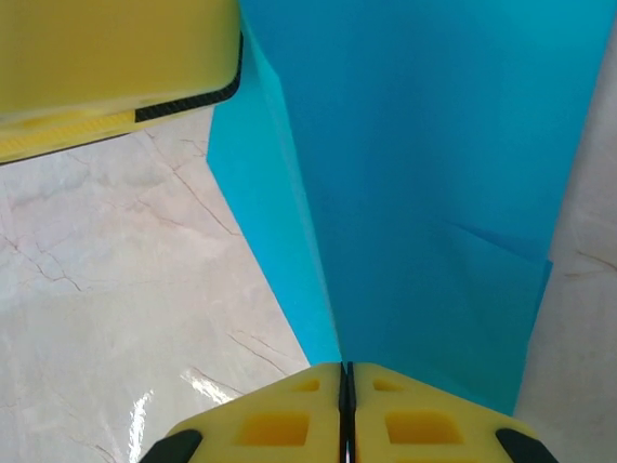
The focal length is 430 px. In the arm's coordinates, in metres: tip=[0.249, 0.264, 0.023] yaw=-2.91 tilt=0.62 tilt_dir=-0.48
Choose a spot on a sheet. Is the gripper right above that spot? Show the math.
Sheet: pixel (433, 126)
Where the gripper would land: (374, 363)
Error right in the picture ≈ 0.016 m
Error up in the picture ≈ 0.056 m
Picture right, in the arm's axes = (cos(yaw), sin(yaw)) = (cos(-2.91), sin(-2.91)) = (-0.973, -0.230)
Picture up, in the arm's axes = (-sin(yaw), cos(yaw)) = (0.230, -0.973)
Move = error right · picture right + error up · picture up = 0.016 · (-0.973, -0.230) + 0.056 · (0.230, -0.973) = (-0.003, -0.058) m
Goal = tip + move = (0.249, 0.264) + (-0.003, -0.058) = (0.246, 0.206) m
Distance to move = √((-0.003)² + (-0.058)²) = 0.058 m
Lined up (within 0.02 m)? 0.058 ≥ 0.02, so no
